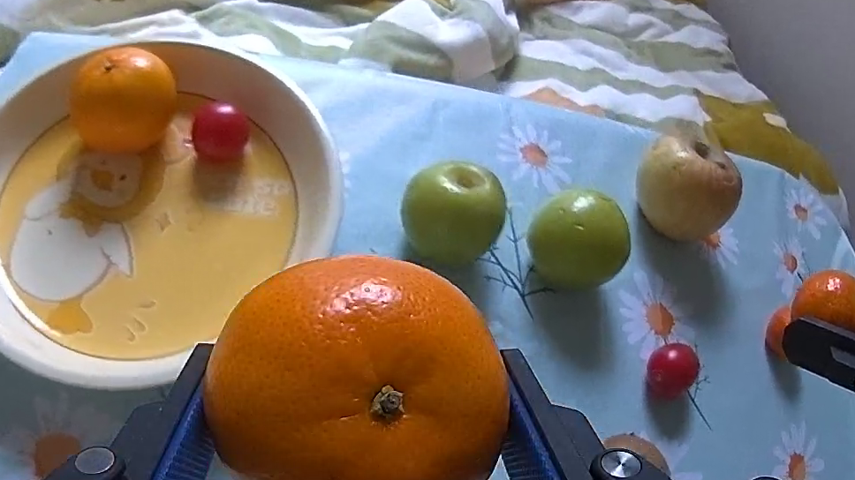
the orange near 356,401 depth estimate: 3 inches
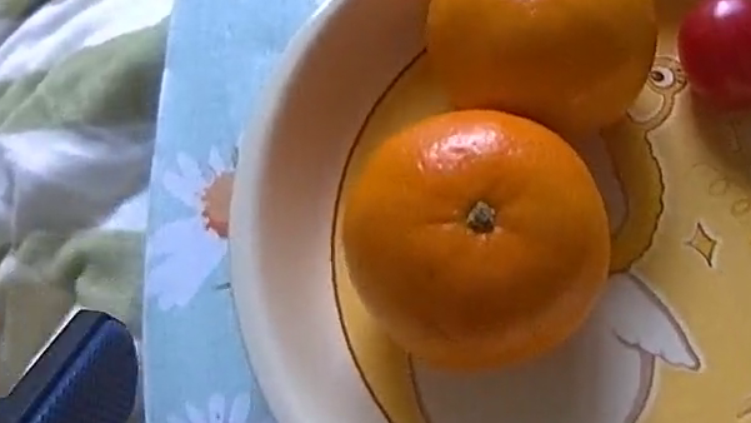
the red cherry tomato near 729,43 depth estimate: 8 inches
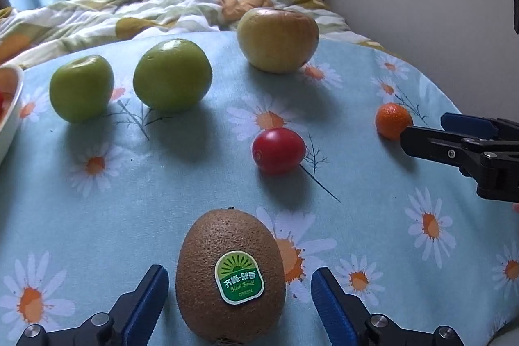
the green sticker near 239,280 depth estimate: 4 inches
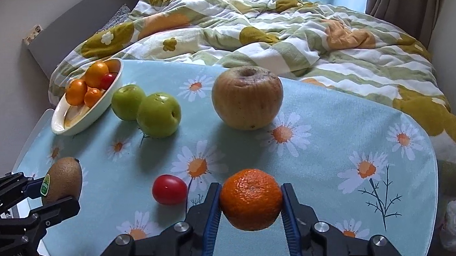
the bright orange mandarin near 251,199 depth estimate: 4 inches
